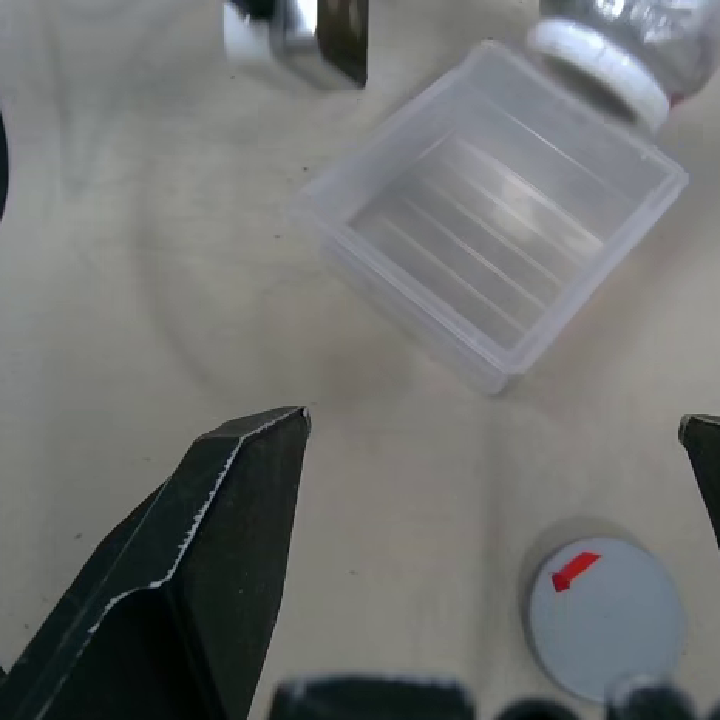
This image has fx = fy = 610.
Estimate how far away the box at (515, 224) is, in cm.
24.6
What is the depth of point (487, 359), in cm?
21.1
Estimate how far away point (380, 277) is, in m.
0.220
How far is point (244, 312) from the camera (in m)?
0.218
